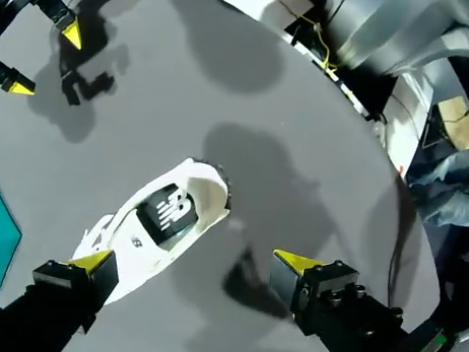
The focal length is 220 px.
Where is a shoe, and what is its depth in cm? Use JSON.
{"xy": [176, 208], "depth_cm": 26.0}
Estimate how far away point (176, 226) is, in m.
0.262
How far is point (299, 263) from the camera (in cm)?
7.9
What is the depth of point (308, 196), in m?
0.289
